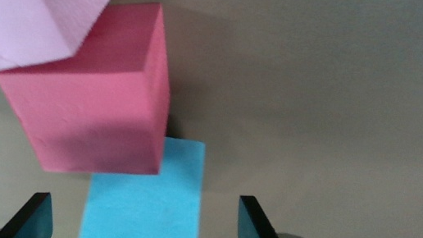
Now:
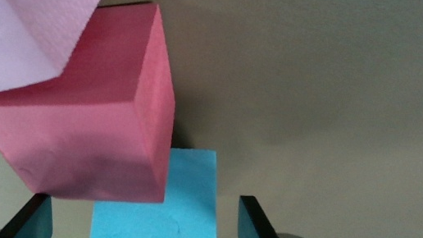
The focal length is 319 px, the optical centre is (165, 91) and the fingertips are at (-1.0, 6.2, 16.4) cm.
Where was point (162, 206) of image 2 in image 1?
[151, 186]
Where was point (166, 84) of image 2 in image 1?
[164, 74]
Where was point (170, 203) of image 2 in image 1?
[158, 185]
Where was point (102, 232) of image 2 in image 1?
[96, 204]
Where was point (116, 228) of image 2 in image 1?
[109, 202]
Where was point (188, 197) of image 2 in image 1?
[175, 181]
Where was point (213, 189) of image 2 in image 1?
[199, 176]
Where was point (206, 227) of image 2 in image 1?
[190, 209]
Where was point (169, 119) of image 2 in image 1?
[165, 105]
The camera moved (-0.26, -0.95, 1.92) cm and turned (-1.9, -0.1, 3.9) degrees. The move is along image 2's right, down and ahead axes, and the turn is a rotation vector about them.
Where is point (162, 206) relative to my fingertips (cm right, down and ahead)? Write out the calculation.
Match in image 1: (151, 186)
Lens distortion: small
Without the rotation = (151, 186) rotated by (1.9, 0.1, -3.9) degrees = (158, 175)
Parallax in y = 175 − 206 = -31 px
Pixels from centre = 175 − 91 = 84 px
Depth = (focal length × move down − pixels from centre × move ahead) / parallax = (319 × (-0.95) − 84 × 1.92) / (-31) = (-303.05 − 161.28) / (-31) = -464.33 / (-31) = 15.0 cm
Right of the camera = (x − centre x) × depth / focal length = (162 − 165) × 15.0 / 319 = -0.1 cm
Down from the camera = (y − centre y) × depth / focal length = (206 − 91) × 15.0 / 319 = 5.4 cm
From the fingertips = (right, down, depth) − fingertips = (-0.1, 5.4, 15.0) − (-1.0, 6.2, 16.4) = (0.9, -0.8, -1.4) cm
Would the fingertips close on that exact spot? yes
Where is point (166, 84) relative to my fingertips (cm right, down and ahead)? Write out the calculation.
Match in image 1: (164, 74)
Lens distortion: small, but there's too little parallax to triangulate reliably
Depth by eye ≈ 14.9 cm
Right of the camera = (x − centre x) × depth / focal length = (166 − 165) × 14.9 / 319 = 0.0 cm
Down from the camera = (y − centre y) × depth / focal length = (84 − 91) × 14.9 / 319 = -0.3 cm
From the fingertips = (right, down, depth) − fingertips = (0.0, -0.3, 14.9) − (-1.0, 6.2, 16.4) = (1.0, -6.5, -1.5) cm
Would the fingertips close on that exact spot? no
